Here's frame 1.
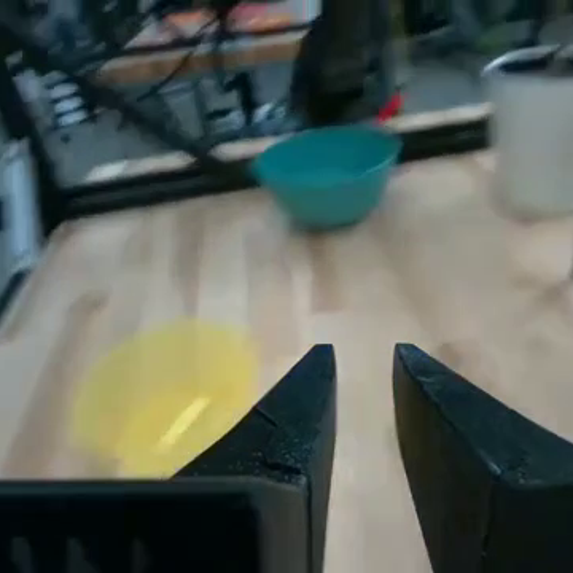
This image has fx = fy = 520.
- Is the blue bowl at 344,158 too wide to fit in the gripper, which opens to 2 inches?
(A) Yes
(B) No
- A
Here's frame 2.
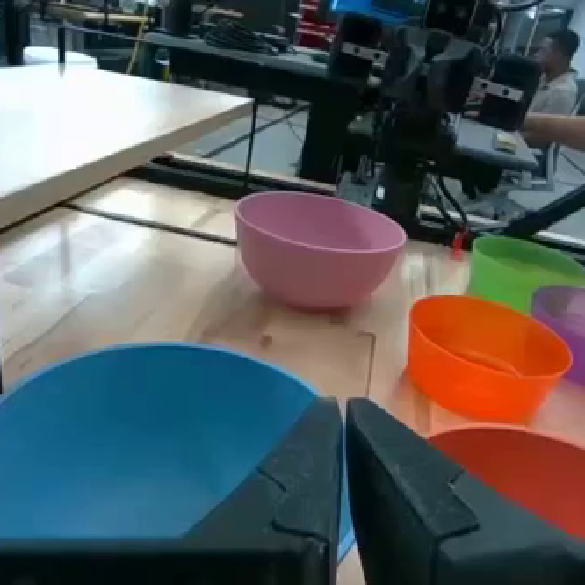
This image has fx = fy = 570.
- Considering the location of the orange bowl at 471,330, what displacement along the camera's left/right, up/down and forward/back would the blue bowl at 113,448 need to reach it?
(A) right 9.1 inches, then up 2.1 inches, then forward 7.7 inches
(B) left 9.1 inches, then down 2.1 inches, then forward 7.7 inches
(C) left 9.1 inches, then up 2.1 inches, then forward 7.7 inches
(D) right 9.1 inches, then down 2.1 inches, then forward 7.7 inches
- A
